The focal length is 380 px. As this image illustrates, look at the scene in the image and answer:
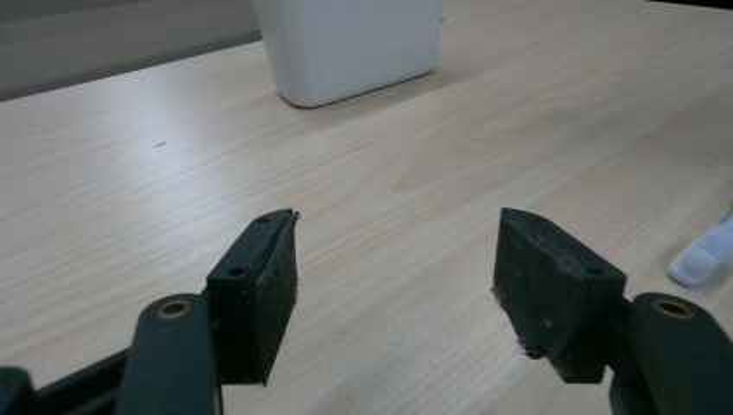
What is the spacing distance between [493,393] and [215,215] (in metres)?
0.156

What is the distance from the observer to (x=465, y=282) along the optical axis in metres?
0.157

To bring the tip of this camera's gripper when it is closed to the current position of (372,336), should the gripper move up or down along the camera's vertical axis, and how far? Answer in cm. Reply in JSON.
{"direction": "down", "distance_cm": 4.0}

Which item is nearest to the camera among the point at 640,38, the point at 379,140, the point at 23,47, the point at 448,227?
the point at 448,227

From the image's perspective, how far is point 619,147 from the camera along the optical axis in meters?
0.231

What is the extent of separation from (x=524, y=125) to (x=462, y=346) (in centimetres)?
18.0

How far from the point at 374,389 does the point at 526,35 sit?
42.4 cm

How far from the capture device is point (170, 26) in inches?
52.00

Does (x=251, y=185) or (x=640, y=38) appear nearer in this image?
(x=251, y=185)

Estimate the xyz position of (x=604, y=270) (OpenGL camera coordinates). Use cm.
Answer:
(4.4, -1.1, -6.8)

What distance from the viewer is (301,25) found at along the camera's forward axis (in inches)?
9.97

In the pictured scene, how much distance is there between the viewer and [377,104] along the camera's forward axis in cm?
29.6

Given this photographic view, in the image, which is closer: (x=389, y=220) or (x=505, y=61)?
(x=389, y=220)

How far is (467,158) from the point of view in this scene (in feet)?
0.754

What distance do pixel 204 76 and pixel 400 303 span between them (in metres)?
0.331

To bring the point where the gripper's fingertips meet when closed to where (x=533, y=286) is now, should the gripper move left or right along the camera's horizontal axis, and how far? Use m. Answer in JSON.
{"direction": "right", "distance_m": 0.028}

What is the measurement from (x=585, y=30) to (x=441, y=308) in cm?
42.0

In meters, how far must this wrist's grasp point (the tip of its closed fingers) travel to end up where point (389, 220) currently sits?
0.076

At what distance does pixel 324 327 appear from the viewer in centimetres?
14.4

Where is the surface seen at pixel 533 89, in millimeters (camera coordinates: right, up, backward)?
(135, 97, -303)

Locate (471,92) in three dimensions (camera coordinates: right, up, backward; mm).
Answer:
(85, 94, -304)

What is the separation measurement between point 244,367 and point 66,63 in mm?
1561

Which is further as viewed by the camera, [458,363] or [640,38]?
[640,38]

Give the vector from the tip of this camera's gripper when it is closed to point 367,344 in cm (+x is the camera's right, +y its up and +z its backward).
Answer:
(-0.9, -4.3, -2.4)

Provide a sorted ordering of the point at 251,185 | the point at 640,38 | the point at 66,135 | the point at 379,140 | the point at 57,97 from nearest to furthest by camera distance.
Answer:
1. the point at 251,185
2. the point at 379,140
3. the point at 66,135
4. the point at 57,97
5. the point at 640,38

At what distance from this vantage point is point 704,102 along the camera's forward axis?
0.271 metres

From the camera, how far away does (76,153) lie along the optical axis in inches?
10.37
